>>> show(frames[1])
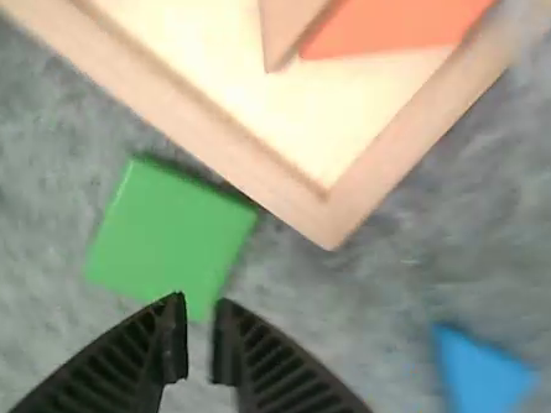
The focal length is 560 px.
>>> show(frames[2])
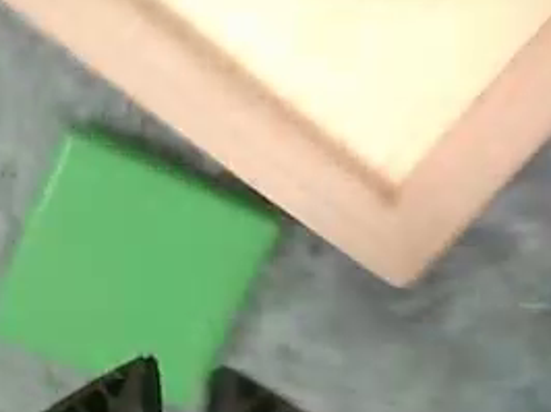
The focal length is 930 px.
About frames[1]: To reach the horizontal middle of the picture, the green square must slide right.
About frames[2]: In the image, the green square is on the left.
